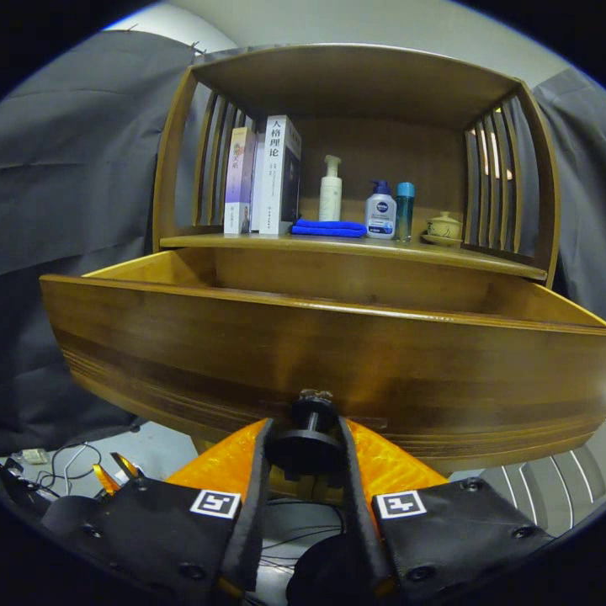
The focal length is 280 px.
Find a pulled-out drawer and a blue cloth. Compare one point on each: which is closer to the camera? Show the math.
Pulled-out drawer: at (457, 356), depth ≈ 12.0 cm
Blue cloth: at (307, 228), depth ≈ 47.0 cm
Comparison: 12.0 < 47.0
Closer to the camera: pulled-out drawer
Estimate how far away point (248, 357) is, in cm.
14.0
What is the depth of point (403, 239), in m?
0.517
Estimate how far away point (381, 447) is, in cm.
10.5
